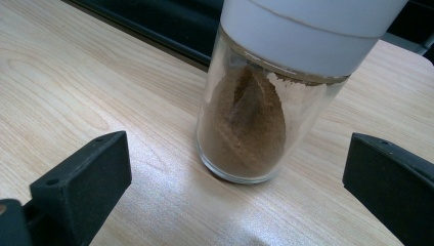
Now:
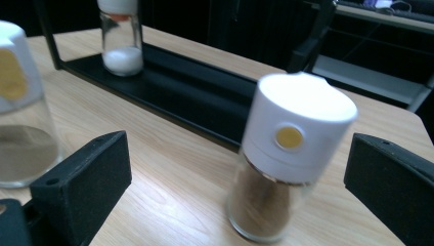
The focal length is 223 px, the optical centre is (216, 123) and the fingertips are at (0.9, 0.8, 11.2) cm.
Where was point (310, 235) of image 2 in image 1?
[306, 177]
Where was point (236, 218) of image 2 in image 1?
[208, 152]
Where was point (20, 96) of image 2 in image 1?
out of view
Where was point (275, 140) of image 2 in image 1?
out of view
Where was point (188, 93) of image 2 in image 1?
[160, 5]
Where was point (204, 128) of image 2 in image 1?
[176, 43]
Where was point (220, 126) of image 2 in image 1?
[197, 43]
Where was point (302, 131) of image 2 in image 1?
out of view
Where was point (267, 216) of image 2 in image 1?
[253, 149]
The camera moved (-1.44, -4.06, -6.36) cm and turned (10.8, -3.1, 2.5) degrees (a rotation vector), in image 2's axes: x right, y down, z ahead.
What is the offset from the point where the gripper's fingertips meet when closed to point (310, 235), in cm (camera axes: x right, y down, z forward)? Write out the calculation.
In image 1: (306, 177)
Lens distortion: small
Corrected for the turn = (306, 177) rotated by (-10.8, 3.1, -2.5) degrees = (330, 221)
Shift in x = 330 - 310 = 20 px
Pixels from centre = 330 - 216 = 114 px
Depth = (focal length * move right - pixels from centre * move ahead) / shift = (223 * (-1.44) - 114 * (-6.36)) / 20 = (-321.12 - (-725.04)) / 20 = 403.92 / 20 = 20.2 cm
Right of the camera: about 8.7 cm
Down from the camera: about 10.2 cm
From the fingertips = (right, down, depth) - fingertips = (8.7, 10.2, 20.2) - (0.9, 0.8, 11.2) = (7.8, 9.4, 9.0) cm
Between the fingers? no
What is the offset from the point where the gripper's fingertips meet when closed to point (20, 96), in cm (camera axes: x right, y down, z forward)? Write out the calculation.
In image 1: out of view, so can't triangulate
Estimated depth: about 15.1 cm
Right of the camera = (x - centre x) * depth / focal length = (20 - 216) * 15.1 / 223 = -13.3 cm
Down from the camera = (y - centre y) * depth / focal length = (96 - 123) * 15.1 / 223 = -1.8 cm
From the fingertips = (right, down, depth) - fingertips = (-13.3, -1.8, 15.1) - (0.9, 0.8, 11.2) = (-14.2, -2.6, 3.9) cm
Between the fingers? no
